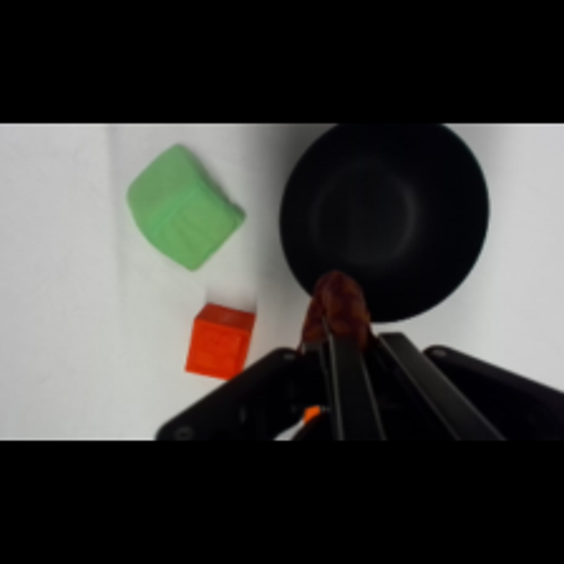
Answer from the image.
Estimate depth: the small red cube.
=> 29.4 centimeters.
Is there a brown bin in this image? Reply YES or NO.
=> NO.
